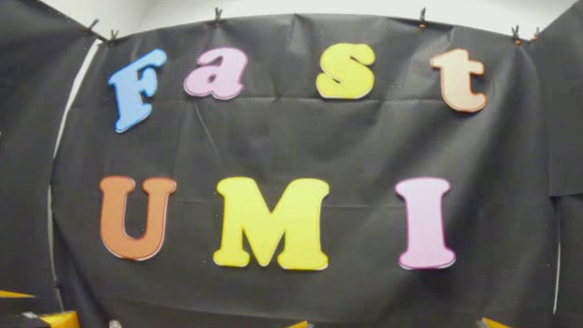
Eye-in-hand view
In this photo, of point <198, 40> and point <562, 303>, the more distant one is point <198, 40>.
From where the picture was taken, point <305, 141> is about 0.98 m away.
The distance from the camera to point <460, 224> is 0.81 m.
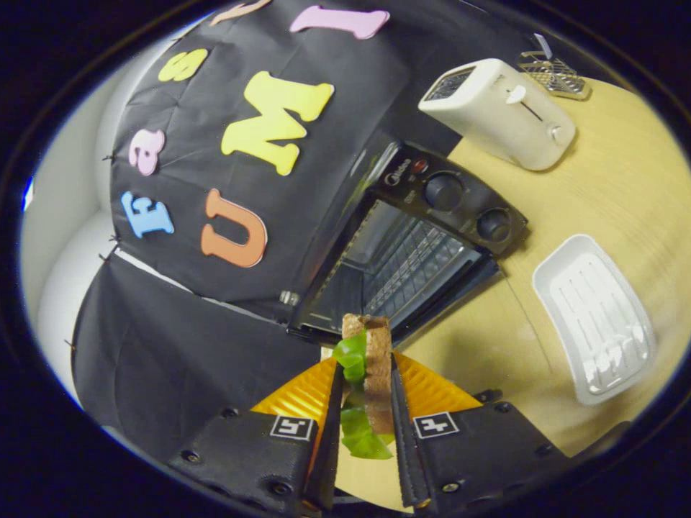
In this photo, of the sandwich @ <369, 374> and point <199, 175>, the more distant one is point <199, 175>.
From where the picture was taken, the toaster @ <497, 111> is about 0.15 m away.
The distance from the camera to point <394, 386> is 0.10 m.
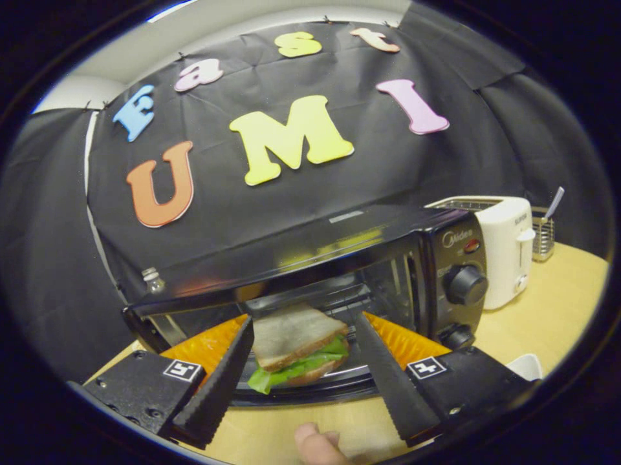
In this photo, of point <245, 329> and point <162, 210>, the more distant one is point <162, 210>.
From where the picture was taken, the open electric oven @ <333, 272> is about 0.14 m away.
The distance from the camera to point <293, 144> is 0.59 m.
